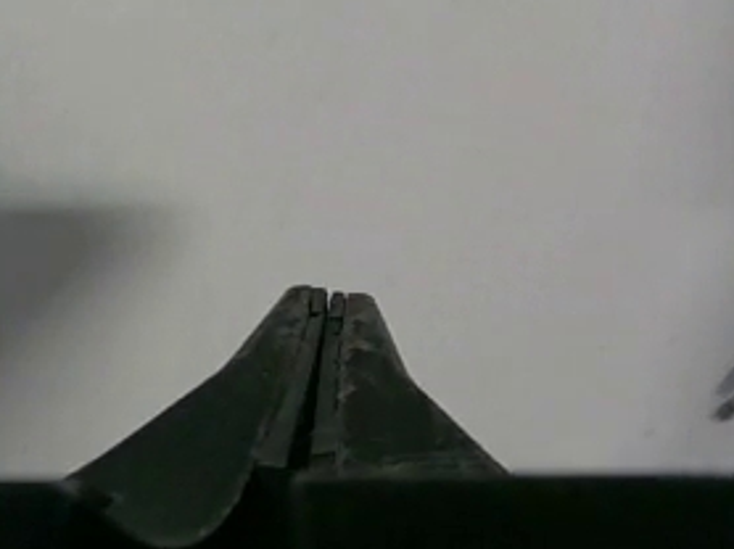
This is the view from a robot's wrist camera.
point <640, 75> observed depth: 28 cm
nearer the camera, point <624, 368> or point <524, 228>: point <524, 228>
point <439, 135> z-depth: 23 cm
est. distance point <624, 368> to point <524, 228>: 12 cm
